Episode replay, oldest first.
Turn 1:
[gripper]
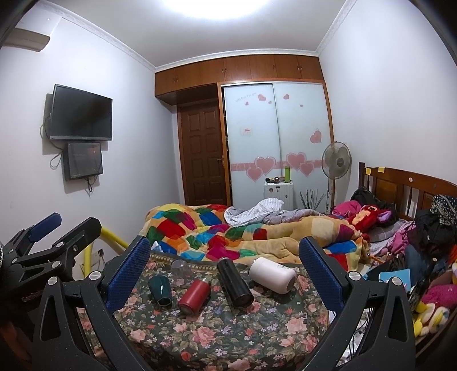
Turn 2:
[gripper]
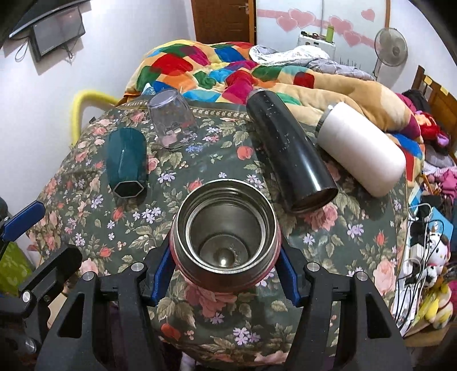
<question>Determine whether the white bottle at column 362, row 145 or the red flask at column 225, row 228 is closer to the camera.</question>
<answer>red flask</answer>
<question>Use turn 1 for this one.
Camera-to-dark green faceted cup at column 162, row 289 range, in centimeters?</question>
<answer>43.7</answer>
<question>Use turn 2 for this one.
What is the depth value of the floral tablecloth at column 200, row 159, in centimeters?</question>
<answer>25.4</answer>
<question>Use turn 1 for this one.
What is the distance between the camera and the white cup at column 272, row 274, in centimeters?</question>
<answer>44.1</answer>
